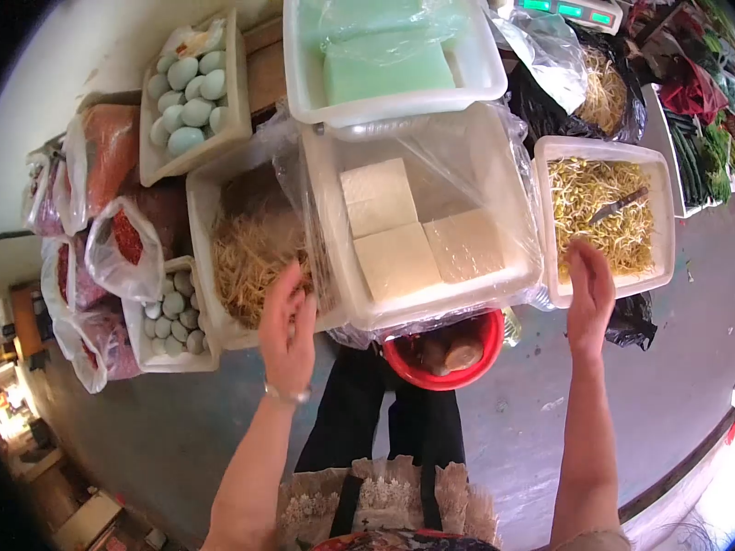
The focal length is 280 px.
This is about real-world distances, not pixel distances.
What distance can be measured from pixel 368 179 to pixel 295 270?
0.634ft

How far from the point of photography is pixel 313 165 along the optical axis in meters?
0.383

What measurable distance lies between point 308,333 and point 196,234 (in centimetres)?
29.7

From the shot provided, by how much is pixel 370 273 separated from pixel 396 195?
12.6 centimetres

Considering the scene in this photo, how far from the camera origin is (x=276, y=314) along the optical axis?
29.5 cm

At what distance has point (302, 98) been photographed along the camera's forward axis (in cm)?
27.6

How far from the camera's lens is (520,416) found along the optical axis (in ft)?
3.098

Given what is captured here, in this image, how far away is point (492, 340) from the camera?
21.87 inches

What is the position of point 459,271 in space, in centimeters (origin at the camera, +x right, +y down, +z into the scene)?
(14.5, -0.6, 43.3)

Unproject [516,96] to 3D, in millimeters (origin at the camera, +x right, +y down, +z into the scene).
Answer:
(261, -327, 382)

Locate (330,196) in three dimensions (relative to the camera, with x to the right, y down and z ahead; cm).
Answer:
(-5.4, -11.3, 39.3)

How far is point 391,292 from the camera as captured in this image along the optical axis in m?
0.434

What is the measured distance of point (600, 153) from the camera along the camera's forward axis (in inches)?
14.88

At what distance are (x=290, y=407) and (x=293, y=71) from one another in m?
0.399

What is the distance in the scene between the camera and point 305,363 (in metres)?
0.294

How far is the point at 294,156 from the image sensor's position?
397 millimetres
